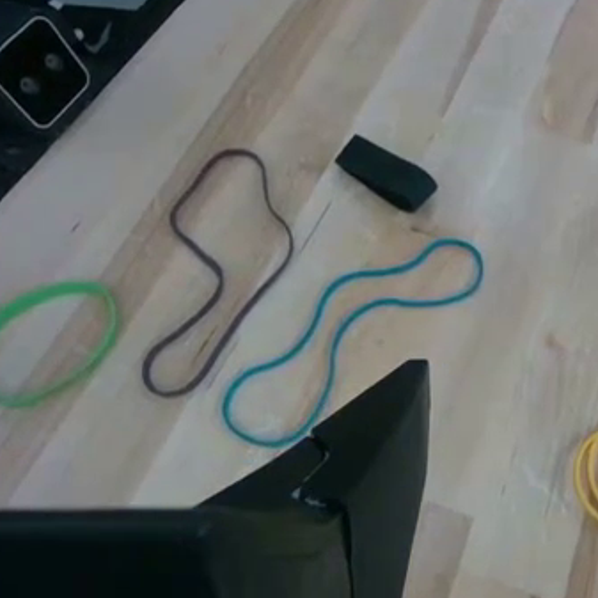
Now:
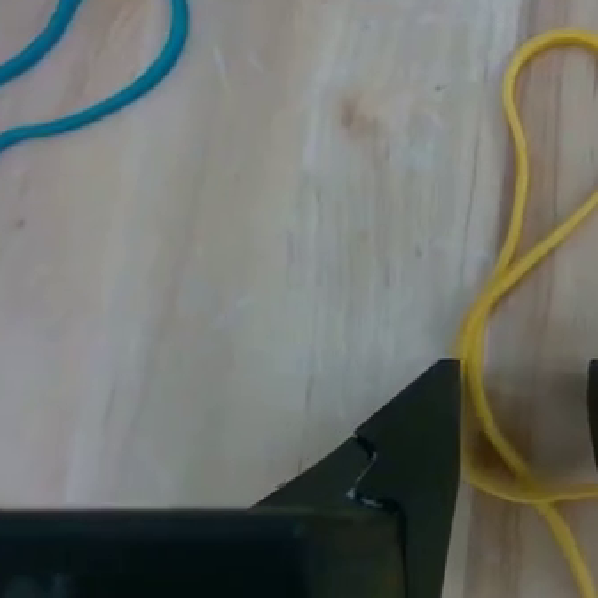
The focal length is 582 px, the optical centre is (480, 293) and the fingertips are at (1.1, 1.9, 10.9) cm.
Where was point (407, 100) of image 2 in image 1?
[577, 341]
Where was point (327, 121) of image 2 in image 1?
[540, 339]
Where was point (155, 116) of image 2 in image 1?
[460, 313]
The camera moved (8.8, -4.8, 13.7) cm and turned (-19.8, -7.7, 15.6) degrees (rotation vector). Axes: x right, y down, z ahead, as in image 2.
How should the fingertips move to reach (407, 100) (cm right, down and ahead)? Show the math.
Same point in image 1: (577, 341)
Lens distortion: small
Corrected for the turn = (577, 341) rotated by (19.8, 7.7, -15.6) degrees = (647, 95)
Parallax in x = 647 - 407 = 240 px
Pixels from centre = 647 - 480 = 167 px
Depth = (focal length · move right - pixels from centre · move ahead) / parallax = (582 · 8.8 - 167 · 13.7) / 240 = (5121.6 - 2287.9) / 240 = 2833.7 / 240 = 11.8 cm
Right of the camera = (x - centre x) · depth / focal length = (407 - 480) · 11.8 / 582 = -1.5 cm
Down from the camera = (y - centre y) · depth / focal length = (100 - 293) · 11.8 / 582 = -3.9 cm
Offset = (right, down, depth) - fingertips = (-1.5, -3.9, 11.8) - (1.1, 1.9, 10.9) = (-2.6, -5.8, 0.9) cm
If I closed now, would that point be between the fingertips? no
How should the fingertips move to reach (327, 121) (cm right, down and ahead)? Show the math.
Same point in image 1: (540, 339)
Lens distortion: small
Corrected for the turn = (540, 339) rotated by (19.8, 7.7, -15.6) degrees = (607, 104)
Parallax in x = 607 - 327 = 280 px
Pixels from centre = 607 - 480 = 127 px
Depth = (focal length · move right - pixels from centre · move ahead) / parallax = (582 · 8.8 - 127 · 13.7) / 280 = (5121.6 - 1739.9) / 280 = 3381.7 / 280 = 12.1 cm
Right of the camera = (x - centre x) · depth / focal length = (327 - 480) · 12.1 / 582 = -3.2 cm
Down from the camera = (y - centre y) · depth / focal length = (121 - 293) · 12.1 / 582 = -3.6 cm
Offset = (right, down, depth) - fingertips = (-3.2, -3.6, 12.1) - (1.1, 1.9, 10.9) = (-4.3, -5.5, 1.2) cm
If I closed now, would that point be between the fingertips? no
